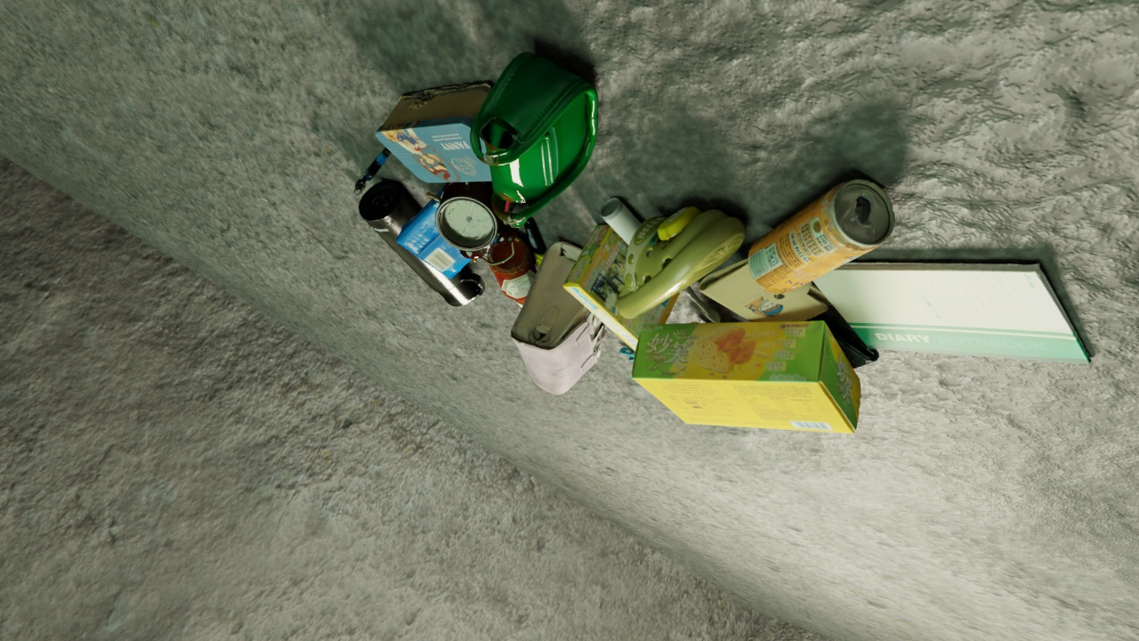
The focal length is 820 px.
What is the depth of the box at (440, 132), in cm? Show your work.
Edges: (375, 135), (491, 83)
Actual size across the line of sight ≈ 13.0 cm
Size in pixels = √((491 - 375)² + (135 - 83)²) = 127 px
Depth = focal length · actual size / size in pixels = 820 · 13.0 / 127 = 83.9 cm
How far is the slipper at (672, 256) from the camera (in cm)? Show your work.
Edges: (615, 304), (743, 225)
Actual size across the line of sight ≈ 15.2 cm
Size in pixels = √((743 - 615)² + (304 - 225)²) = 150 px
Depth = focal length · actual size / size in pixels = 820 · 15.2 / 150 = 83.1 cm
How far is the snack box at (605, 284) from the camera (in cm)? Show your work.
Edges: (583, 247), (664, 323)
Actual size across the line of sight ≈ 12.9 cm
Size in pixels = √((664 - 583)² + (323 - 247)²) = 111 px
Depth = focal length · actual size / size in pixels = 820 · 12.9 / 111 = 95.3 cm
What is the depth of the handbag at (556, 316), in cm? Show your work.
Edges: (581, 248), (528, 372)
Actual size across the line of sight ≈ 17.5 cm
Size in pixels = √((581 - 528)² + (372 - 248)²) = 135 px
Depth = focal length · actual size / size in pixels = 820 · 17.5 / 135 = 106.3 cm
